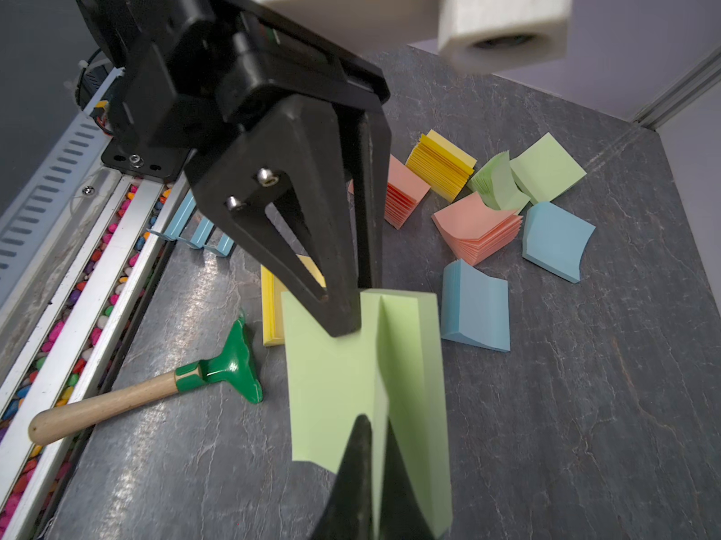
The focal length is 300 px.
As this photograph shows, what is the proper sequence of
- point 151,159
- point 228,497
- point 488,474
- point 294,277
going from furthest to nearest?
1. point 151,159
2. point 488,474
3. point 228,497
4. point 294,277

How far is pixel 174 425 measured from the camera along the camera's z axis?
0.253 meters

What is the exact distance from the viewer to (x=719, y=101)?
46.5 centimetres

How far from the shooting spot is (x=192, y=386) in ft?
0.833

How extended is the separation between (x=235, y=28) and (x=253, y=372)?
0.791 feet

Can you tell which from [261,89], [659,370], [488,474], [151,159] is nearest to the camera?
[261,89]

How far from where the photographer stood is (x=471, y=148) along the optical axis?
1.423ft

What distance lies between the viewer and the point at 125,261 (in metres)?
0.290

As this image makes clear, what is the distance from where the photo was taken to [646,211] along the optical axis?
0.462 m

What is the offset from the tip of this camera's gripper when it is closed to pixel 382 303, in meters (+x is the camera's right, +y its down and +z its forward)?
(0.005, -0.038, 0.007)

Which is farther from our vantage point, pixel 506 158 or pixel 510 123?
pixel 510 123

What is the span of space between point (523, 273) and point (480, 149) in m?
0.183

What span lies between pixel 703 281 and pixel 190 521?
68.2 centimetres

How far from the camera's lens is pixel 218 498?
24.2cm

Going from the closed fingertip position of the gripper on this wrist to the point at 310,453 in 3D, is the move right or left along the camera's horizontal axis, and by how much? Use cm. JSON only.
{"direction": "left", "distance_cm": 2.4}

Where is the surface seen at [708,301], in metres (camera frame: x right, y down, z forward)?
(0.496, 0.042, 0.420)

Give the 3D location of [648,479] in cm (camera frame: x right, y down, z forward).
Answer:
(30.1, 20.4, 31.3)

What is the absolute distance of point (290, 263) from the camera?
11.4 centimetres

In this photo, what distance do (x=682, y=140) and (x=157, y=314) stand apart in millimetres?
819

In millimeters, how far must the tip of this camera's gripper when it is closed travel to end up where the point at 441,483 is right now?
29

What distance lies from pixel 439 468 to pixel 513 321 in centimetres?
29.3

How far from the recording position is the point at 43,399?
245 millimetres

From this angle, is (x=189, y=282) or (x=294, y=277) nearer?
(x=294, y=277)

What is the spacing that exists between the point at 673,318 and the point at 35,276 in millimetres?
714

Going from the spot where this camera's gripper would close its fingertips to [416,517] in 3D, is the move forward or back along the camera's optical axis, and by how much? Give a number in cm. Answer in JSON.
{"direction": "back", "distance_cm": 3.6}

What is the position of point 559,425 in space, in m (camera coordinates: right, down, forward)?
(0.208, 0.151, 0.315)

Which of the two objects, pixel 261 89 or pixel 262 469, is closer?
pixel 261 89
